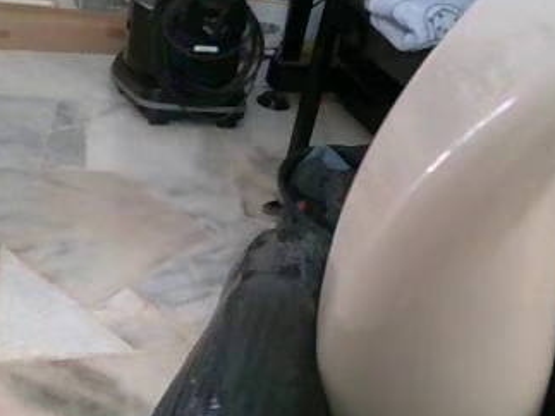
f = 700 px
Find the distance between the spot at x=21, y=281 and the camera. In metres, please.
1.089 metres.
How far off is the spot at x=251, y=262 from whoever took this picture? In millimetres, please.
77 millimetres.
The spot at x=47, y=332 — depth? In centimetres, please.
101.4 centimetres.
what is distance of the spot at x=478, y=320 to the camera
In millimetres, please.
56 millimetres.
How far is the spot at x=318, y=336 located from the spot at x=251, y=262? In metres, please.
0.016 metres.
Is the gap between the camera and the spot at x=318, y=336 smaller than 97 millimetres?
Yep.
